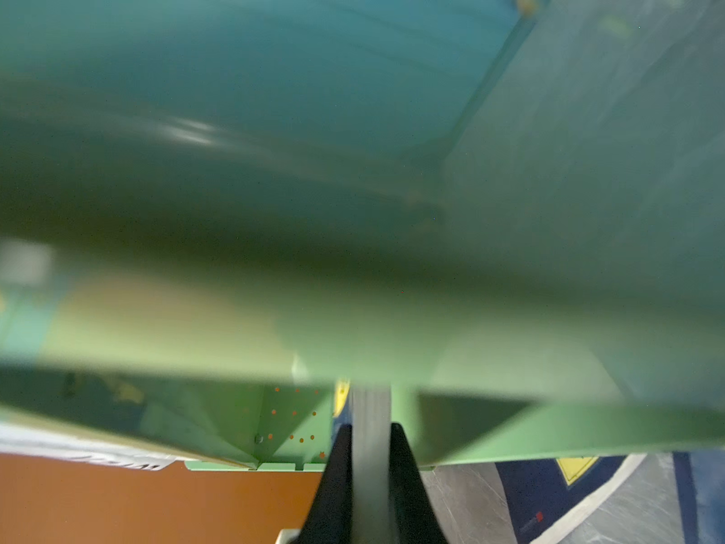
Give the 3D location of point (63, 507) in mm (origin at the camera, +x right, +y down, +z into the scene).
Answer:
(-531, 393, 567)

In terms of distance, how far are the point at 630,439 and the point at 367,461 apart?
0.271 ft

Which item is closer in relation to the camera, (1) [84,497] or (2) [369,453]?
(2) [369,453]

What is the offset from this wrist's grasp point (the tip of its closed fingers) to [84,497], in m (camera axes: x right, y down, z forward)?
(-0.508, 0.338, 0.486)

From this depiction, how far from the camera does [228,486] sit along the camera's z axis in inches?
24.85

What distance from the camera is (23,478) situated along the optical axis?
581 millimetres

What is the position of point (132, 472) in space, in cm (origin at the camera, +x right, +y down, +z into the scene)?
(-44.5, 36.3, 61.3)

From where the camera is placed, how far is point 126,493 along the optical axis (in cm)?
59.6

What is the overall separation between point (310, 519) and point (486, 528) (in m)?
0.393

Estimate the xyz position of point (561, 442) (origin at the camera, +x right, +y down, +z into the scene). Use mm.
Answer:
(77, 62, 118)

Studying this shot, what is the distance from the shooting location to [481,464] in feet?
1.208

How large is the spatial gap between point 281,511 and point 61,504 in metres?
0.385

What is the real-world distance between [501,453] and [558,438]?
3.7 cm

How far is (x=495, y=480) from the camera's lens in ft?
1.115

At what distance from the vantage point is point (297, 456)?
0.441m

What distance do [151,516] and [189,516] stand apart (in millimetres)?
65

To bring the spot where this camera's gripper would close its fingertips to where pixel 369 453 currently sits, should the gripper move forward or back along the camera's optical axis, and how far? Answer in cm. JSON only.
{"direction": "back", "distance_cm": 1.9}

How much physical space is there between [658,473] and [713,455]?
0.053 m

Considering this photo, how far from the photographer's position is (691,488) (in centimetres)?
16.7

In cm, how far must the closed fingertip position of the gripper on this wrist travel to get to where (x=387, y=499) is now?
2.3

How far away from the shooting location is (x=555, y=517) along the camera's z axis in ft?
0.788

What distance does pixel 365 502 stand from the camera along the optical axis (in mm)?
74
